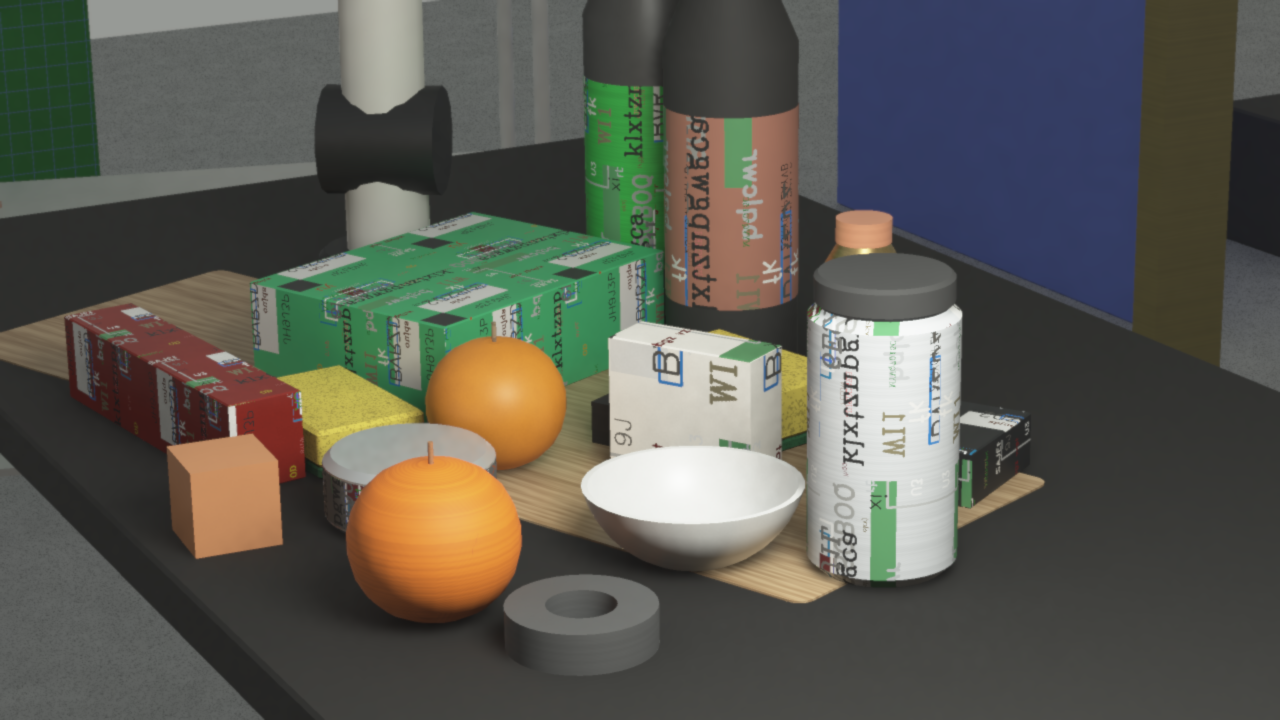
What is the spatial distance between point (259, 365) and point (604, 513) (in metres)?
0.36

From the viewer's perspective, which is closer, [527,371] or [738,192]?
[527,371]

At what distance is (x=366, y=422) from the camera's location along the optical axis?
146.8 cm

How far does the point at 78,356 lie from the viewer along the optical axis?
1.57m

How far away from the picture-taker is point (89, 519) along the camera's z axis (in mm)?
1450

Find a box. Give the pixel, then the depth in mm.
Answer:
(693, 391), 1419 mm

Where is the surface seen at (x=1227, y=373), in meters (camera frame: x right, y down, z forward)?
(0.331, 0.008, 1.607)

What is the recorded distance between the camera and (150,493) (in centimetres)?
144.8

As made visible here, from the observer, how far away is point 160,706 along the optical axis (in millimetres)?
2834

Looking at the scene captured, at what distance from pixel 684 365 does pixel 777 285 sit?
200 millimetres

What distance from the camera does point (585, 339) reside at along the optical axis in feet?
5.26

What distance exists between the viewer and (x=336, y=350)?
1.56 meters

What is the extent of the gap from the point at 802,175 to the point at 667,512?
3480 mm

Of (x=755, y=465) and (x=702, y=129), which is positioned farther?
(x=702, y=129)

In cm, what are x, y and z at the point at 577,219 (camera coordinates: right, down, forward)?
(-4.3, -9.6, 194.5)

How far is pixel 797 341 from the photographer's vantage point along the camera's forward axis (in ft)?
5.38

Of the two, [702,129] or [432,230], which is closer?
[702,129]

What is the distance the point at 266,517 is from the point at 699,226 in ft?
1.11
